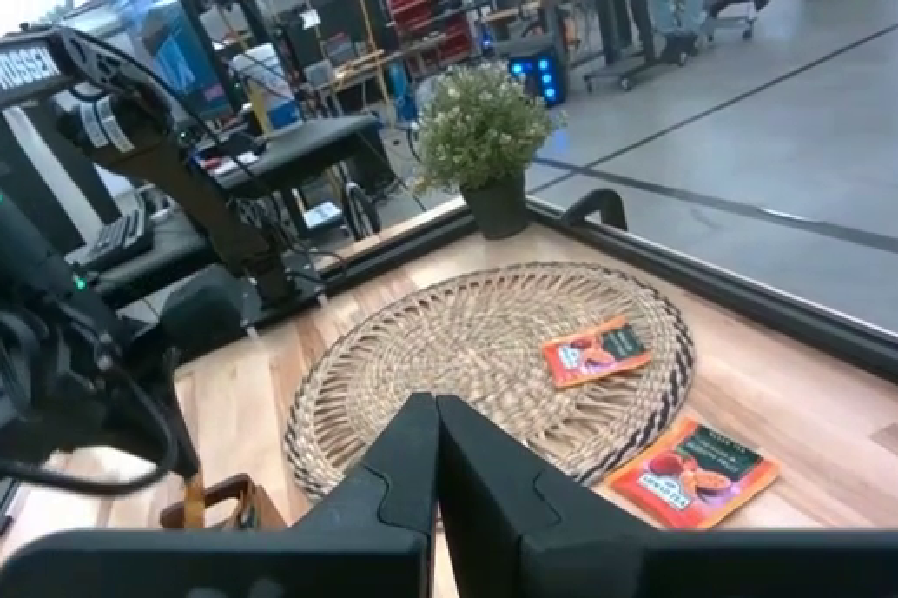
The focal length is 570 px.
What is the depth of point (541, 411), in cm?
44.5
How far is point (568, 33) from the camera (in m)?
4.779
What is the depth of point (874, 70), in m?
3.358
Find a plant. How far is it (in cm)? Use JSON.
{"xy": [488, 124], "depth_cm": 66.1}
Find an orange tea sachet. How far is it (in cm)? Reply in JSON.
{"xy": [697, 475], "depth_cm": 34.8}
